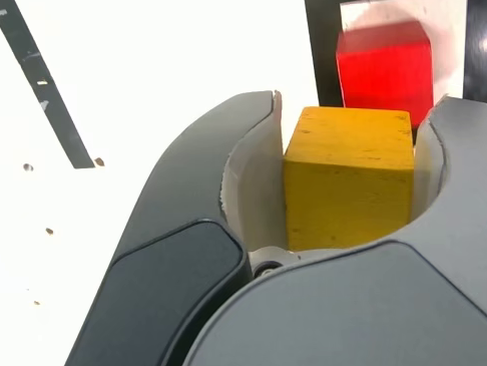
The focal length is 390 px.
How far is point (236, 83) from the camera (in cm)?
23.4
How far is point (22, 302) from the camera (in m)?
0.40
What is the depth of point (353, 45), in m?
0.18
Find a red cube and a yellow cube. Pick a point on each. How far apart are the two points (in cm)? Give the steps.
Red cube: at (385, 71), depth ~ 17.4 cm
Yellow cube: at (349, 175), depth ~ 11.5 cm
Difference in the image plane ~ 4.8 cm
Depth difference = 17.4 - 11.5 = 5.9 cm
Distance = sqrt(difference in the image plane**2 + depth difference**2) = sqrt(4.8**2 + 5.9**2) = 7.6 cm
